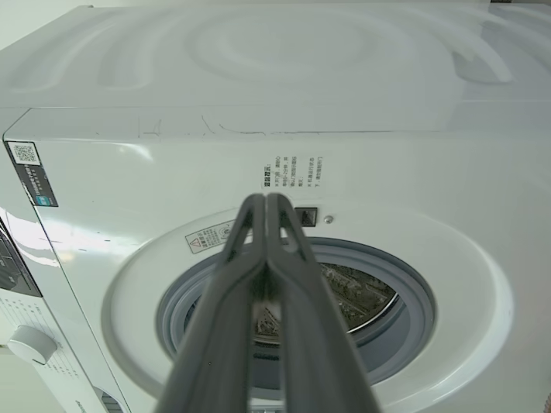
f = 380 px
Prompt: Is the point at (128, 19) nearer to the point the photo was taken from than the point at (306, 152)? Answer yes or no.
Response: no

Prompt: Compute the depth of the point at (338, 205) in camera coordinates.
Response: approx. 352mm

Prompt: camera to the point at (58, 258) distance pls
Response: approx. 365mm

Prompt: Guess how far the point at (163, 153) is from the lens.
Response: approx. 288mm

